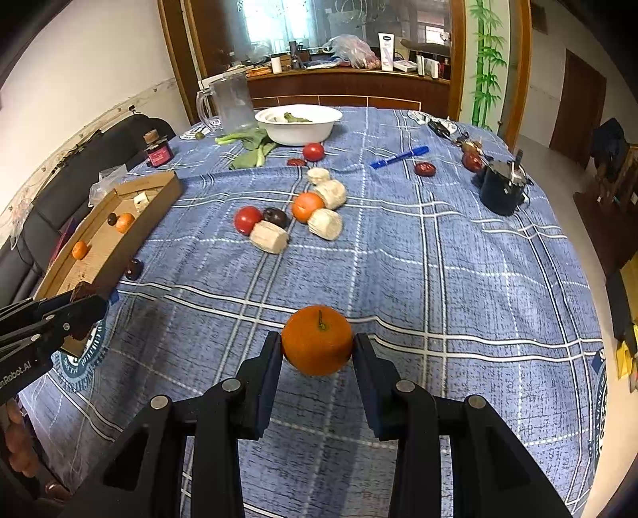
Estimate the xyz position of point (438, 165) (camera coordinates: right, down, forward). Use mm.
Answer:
(185, -164, 308)

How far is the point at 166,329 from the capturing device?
0.192 m

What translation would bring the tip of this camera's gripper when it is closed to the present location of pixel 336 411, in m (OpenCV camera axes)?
(0.013, 0.053, 0.013)

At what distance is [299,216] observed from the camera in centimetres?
24.6

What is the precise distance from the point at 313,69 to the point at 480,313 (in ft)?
3.289

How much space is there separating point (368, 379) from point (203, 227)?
0.263 meters

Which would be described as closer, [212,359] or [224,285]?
[212,359]

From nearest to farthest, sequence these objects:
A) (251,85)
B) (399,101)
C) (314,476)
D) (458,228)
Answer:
(314,476) → (458,228) → (399,101) → (251,85)

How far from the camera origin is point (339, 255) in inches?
8.87

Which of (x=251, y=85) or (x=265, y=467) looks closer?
(x=265, y=467)

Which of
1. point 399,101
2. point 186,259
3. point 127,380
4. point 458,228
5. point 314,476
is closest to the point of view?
point 314,476

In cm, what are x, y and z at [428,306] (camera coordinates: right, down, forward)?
(9.3, 2.6, 18.4)

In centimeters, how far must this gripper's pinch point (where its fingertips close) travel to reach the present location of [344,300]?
7.2

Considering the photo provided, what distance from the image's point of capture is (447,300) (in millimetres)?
183

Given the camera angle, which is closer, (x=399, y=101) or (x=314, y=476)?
(x=314, y=476)

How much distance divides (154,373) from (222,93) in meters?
0.499

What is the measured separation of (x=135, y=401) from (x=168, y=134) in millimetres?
1545

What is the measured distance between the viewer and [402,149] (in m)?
0.352

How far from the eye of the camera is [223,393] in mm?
69

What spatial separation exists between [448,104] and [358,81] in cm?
34.4

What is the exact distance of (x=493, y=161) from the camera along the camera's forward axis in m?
0.231

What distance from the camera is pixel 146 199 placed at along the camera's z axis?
12.11 inches

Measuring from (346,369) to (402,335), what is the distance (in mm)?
50

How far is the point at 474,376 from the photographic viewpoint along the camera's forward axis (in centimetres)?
14.1

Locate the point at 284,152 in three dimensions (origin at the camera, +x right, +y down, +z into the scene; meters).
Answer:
(-0.052, -0.205, 0.373)

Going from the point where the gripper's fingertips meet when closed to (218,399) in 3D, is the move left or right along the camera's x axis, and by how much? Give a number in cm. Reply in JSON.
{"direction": "left", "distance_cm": 3.2}

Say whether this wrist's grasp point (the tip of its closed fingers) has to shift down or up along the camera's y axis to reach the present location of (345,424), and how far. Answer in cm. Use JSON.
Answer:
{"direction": "down", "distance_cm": 6.0}
